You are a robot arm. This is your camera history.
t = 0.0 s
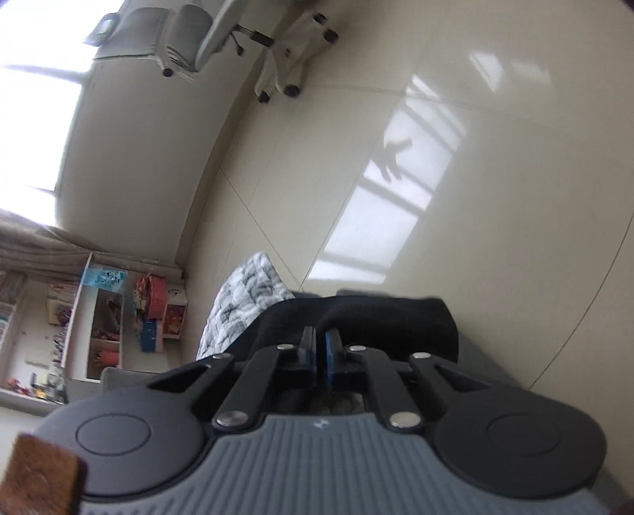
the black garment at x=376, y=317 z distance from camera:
0.151 m
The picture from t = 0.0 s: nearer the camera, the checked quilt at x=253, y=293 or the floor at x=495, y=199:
The checked quilt
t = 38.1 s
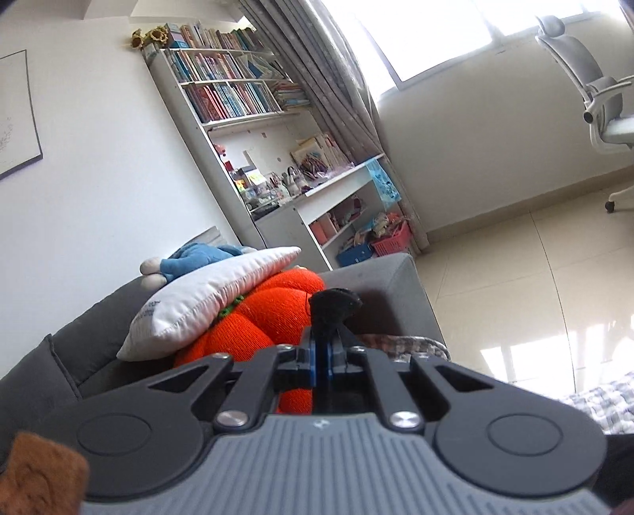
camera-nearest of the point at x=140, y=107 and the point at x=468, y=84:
The point at x=140, y=107
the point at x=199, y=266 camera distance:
0.614 m
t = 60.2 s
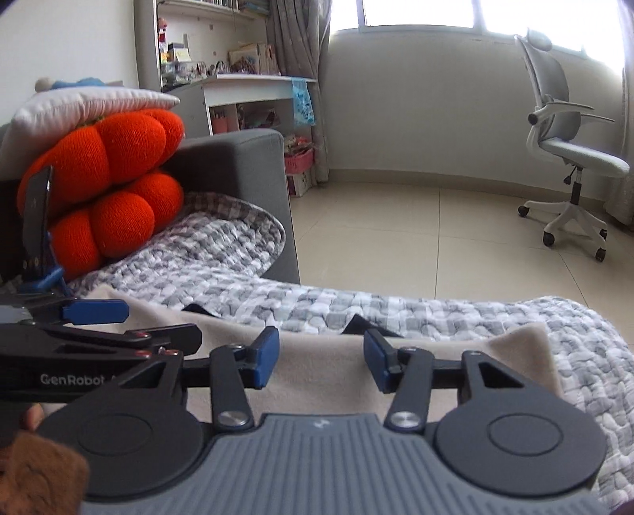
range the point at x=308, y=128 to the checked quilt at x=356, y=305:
1.753 m
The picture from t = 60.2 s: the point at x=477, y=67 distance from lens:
1.301 m
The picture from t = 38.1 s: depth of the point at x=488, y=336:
0.948 m
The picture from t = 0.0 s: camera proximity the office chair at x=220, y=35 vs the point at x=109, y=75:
The office chair at x=220, y=35
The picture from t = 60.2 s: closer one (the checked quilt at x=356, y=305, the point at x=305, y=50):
The checked quilt at x=356, y=305
